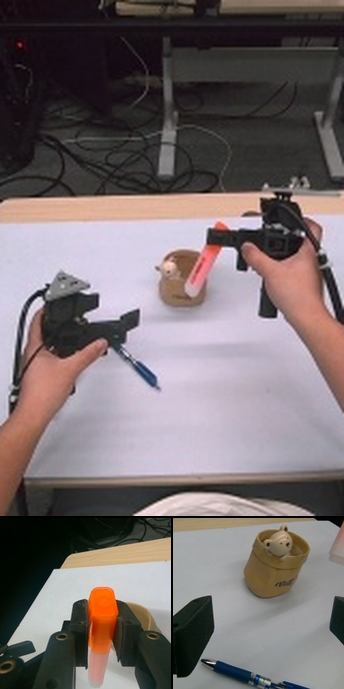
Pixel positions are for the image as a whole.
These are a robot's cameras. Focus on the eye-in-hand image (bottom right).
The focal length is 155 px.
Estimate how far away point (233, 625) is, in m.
0.201
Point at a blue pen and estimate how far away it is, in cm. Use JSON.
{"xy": [250, 676], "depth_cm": 15.8}
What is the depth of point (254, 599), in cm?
23.7
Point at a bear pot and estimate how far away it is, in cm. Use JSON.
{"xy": [276, 563], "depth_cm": 19.4}
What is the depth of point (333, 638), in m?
0.224
